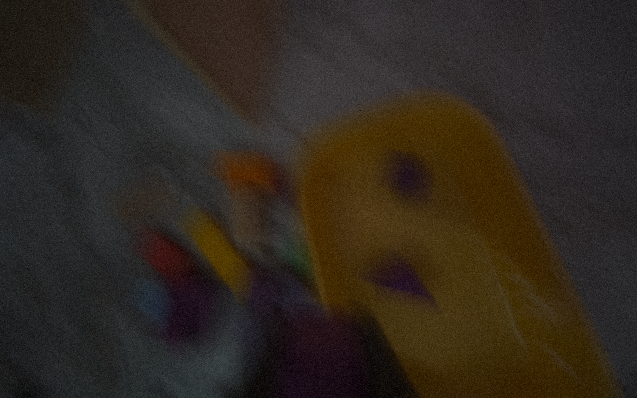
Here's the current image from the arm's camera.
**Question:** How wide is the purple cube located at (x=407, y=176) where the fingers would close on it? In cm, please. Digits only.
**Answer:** 3.0

